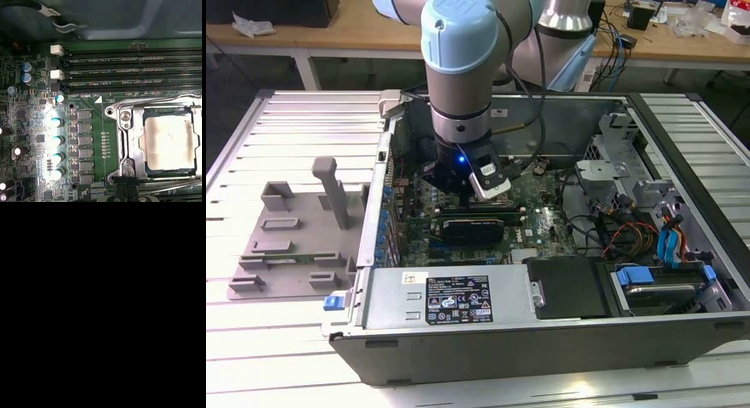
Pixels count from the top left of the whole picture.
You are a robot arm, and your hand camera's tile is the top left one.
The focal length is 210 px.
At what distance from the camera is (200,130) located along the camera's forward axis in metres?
0.17

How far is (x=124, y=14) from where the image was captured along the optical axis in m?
0.15

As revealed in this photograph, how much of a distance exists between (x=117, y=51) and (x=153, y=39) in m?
0.04

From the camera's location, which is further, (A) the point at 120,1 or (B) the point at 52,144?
(B) the point at 52,144

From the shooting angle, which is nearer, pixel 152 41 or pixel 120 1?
pixel 120 1

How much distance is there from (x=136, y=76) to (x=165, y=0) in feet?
0.21

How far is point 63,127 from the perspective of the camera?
176 mm

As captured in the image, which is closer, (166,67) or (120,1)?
(120,1)

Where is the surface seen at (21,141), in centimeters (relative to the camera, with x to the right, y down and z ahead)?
(-6.6, 3.4, 17.5)

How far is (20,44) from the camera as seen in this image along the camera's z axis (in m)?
0.17

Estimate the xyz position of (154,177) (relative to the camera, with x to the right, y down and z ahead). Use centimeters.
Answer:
(4.4, 6.3, 16.4)

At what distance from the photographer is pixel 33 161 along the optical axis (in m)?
0.17

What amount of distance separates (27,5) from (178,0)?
0.318ft

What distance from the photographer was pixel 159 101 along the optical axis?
6.85 inches

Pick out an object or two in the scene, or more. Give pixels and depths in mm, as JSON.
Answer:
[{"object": "motherboard", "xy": [21, 83], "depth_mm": 182}, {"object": "cpu", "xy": [168, 140], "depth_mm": 165}]

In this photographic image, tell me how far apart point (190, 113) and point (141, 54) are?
0.07m

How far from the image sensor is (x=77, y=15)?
155mm

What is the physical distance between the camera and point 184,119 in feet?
0.55
